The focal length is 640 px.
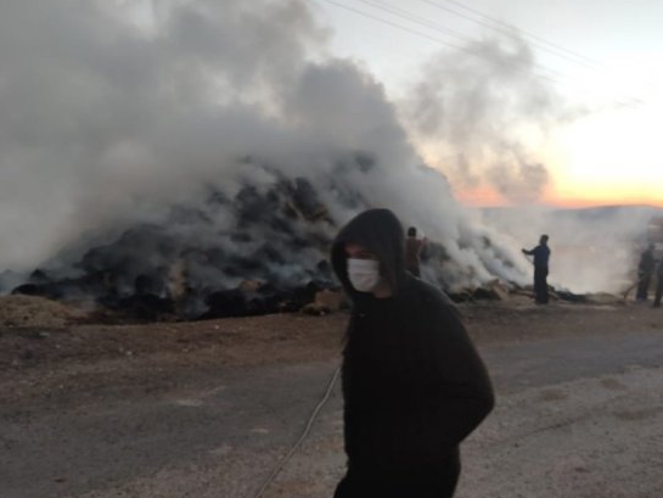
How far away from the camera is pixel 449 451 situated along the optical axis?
1872mm

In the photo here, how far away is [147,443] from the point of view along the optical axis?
474 cm

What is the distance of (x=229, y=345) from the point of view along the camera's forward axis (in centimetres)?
838

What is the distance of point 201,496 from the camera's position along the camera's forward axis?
387 centimetres

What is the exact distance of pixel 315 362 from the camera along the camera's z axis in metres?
7.70

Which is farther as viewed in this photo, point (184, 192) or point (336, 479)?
point (184, 192)

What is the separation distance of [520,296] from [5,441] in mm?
12273

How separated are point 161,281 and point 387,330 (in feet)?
32.9

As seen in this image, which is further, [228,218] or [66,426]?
[228,218]

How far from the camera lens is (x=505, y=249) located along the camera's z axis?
19.1m

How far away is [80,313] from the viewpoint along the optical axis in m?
9.95

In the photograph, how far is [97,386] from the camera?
6198mm

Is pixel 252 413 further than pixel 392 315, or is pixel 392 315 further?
pixel 252 413

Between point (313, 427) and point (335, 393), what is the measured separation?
3.57 feet

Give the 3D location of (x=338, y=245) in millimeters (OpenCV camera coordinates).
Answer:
(24, -11, 2032)

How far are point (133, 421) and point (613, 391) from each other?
4.91m

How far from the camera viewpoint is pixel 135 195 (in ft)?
47.5

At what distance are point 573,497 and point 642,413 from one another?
242 cm

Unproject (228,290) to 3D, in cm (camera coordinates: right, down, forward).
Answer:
(-182, 73, 1139)

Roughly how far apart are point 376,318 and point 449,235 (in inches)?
600

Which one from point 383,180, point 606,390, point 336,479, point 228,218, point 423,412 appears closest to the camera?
point 423,412

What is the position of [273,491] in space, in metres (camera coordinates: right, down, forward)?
(-0.36, 1.49, 3.98)

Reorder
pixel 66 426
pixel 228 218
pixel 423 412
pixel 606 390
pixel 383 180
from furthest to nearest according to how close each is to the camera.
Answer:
pixel 383 180, pixel 228 218, pixel 606 390, pixel 66 426, pixel 423 412
